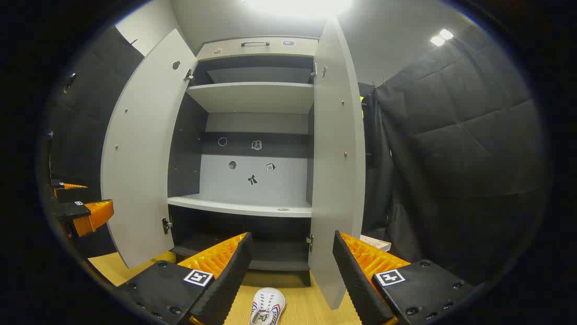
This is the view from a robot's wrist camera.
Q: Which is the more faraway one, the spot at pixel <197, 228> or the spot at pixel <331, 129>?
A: the spot at pixel <197, 228>
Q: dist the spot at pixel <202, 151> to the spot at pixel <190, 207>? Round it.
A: around 37 cm
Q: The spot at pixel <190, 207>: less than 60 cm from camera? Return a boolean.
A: true
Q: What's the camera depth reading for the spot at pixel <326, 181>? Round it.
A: around 33 cm
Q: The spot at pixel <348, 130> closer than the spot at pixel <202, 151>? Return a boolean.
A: true
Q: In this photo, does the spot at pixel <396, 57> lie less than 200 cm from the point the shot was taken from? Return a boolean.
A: true
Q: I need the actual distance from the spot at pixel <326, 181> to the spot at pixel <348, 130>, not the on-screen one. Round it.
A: around 14 cm
